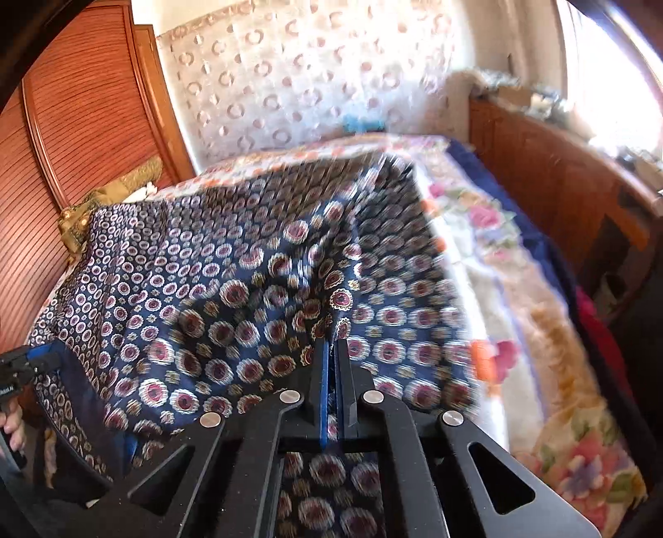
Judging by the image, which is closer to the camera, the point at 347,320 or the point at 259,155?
the point at 347,320

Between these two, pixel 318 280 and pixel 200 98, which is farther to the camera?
pixel 200 98

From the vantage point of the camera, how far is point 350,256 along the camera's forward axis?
17.4 centimetres

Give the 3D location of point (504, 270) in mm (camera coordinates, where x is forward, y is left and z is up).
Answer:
(474, -377, 28)

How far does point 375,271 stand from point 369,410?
116 millimetres

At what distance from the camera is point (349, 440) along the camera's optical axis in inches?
2.50

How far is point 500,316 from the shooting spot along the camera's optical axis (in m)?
0.401

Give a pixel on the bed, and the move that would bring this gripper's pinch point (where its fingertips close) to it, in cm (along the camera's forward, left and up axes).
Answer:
[518,265], offset (34.5, -42.2, 7.5)

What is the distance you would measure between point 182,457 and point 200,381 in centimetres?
10.2

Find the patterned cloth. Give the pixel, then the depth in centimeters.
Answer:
(232, 290), 16.6 centimeters

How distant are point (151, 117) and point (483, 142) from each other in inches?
80.53

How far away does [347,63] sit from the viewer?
4.493ft

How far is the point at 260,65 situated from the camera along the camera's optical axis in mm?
1378

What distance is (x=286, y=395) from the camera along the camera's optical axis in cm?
7.7

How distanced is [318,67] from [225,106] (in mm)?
803

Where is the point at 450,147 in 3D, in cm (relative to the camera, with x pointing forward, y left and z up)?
(103.9, -58.0, 65.2)

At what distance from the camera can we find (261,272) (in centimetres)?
17.1

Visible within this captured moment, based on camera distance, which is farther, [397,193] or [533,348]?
[533,348]

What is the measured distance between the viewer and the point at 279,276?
17.0 cm
